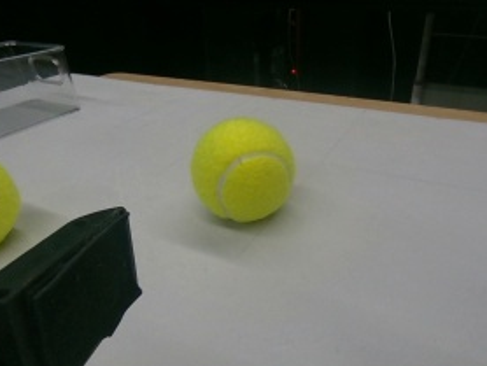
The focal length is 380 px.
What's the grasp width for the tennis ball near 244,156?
6.2 cm
